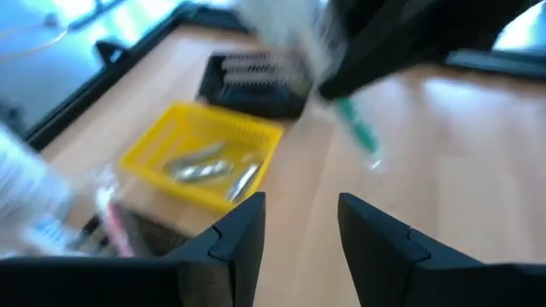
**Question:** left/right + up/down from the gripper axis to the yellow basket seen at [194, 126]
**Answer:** 4.7 inches to the left, then 1.3 inches down

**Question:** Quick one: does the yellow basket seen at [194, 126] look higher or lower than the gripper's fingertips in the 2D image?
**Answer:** higher

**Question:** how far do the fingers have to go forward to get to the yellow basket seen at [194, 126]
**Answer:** approximately 10.4 inches

